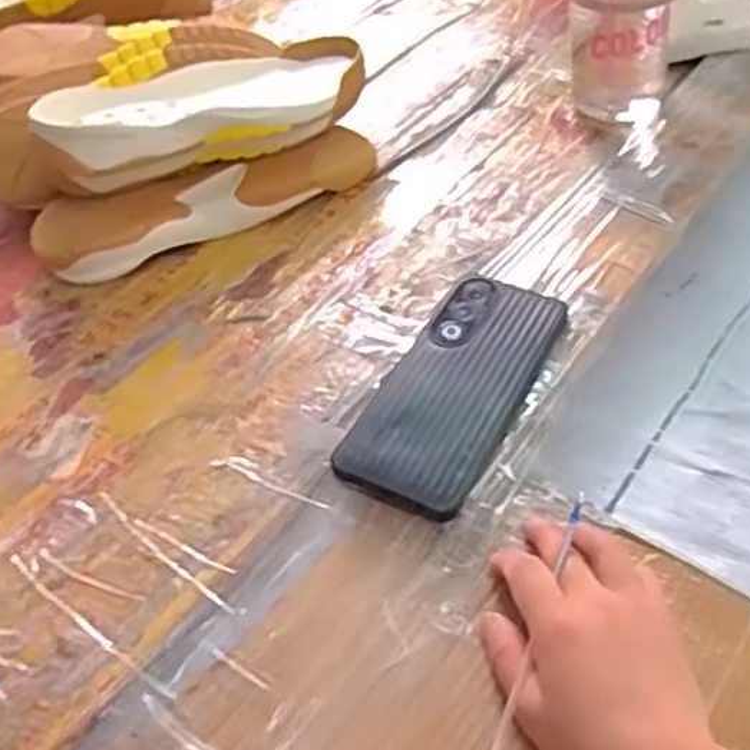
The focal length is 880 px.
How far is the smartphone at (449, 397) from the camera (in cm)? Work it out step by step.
Edge pixels: (523, 288), (384, 498)
Real size parallel to the image plane: about 14.9 cm
Apparent size = sqrt((523 - 384)^2 + (498 - 288)^2) = 252 px
Depth = focal length * real size / apparent size = 880 * 14.9 / 252 = 52.0 cm
